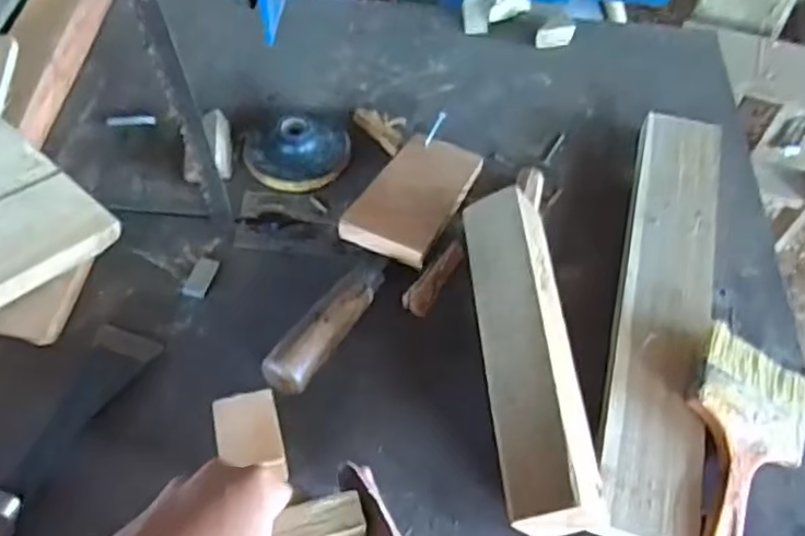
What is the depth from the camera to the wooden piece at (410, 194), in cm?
56.5
